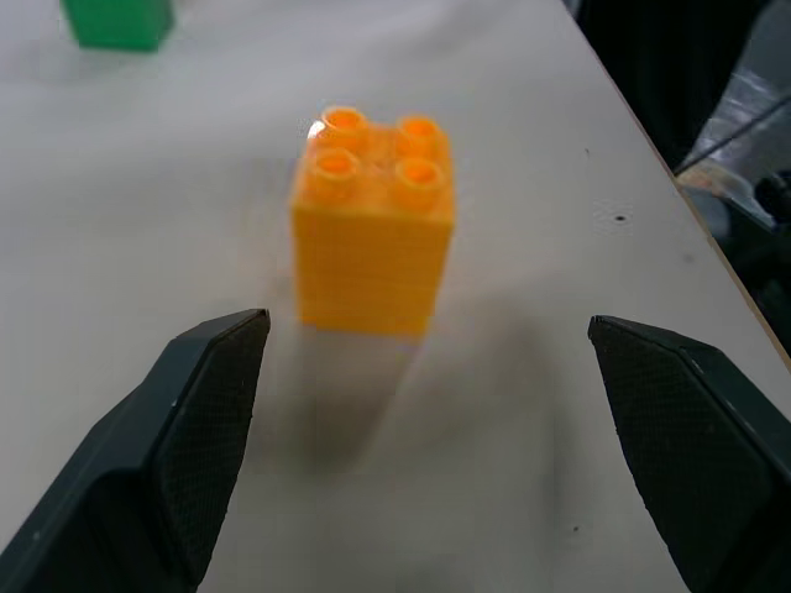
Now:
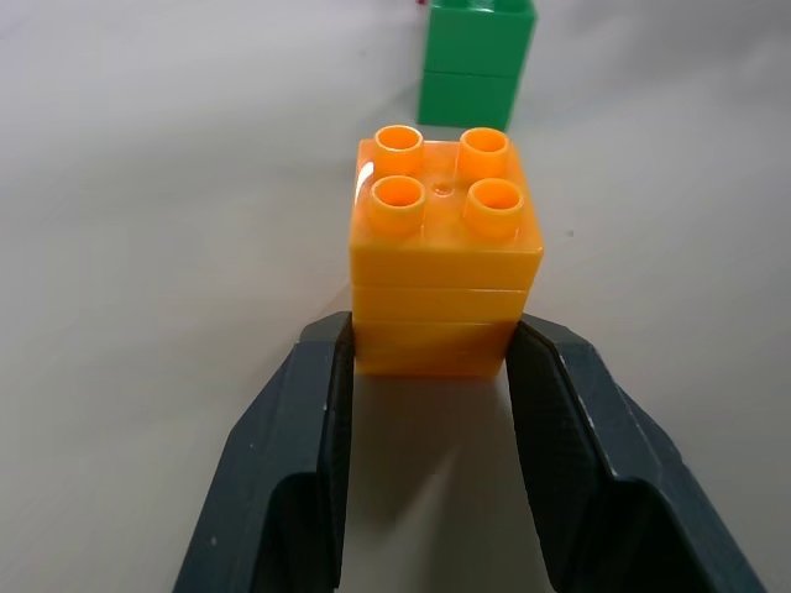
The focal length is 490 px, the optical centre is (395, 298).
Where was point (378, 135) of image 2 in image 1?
moved
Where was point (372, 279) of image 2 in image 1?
moved
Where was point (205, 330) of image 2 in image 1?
out of view
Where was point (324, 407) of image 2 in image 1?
on the gripper
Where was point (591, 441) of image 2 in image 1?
on the gripper
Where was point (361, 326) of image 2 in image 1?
on the gripper
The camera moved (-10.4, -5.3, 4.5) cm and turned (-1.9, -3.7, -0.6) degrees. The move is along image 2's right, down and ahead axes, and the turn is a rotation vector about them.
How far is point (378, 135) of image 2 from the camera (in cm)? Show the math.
Same point in image 1: it moved, so can't triangulate
Depth ≈ 9.5 cm
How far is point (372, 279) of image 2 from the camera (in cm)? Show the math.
Same point in image 1: it moved, so can't triangulate
Depth ≈ 8.7 cm
